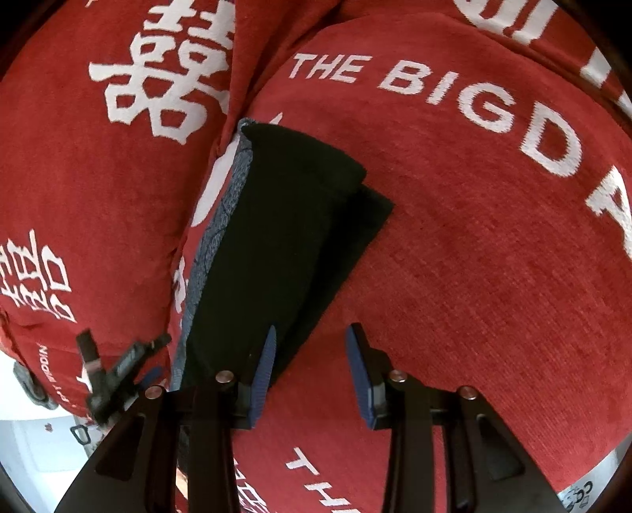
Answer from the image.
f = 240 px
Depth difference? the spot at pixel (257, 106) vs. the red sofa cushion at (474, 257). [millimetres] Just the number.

125

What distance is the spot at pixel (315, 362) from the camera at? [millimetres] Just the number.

145

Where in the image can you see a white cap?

not in this picture

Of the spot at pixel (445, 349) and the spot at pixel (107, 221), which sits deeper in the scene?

spot at pixel (107, 221)

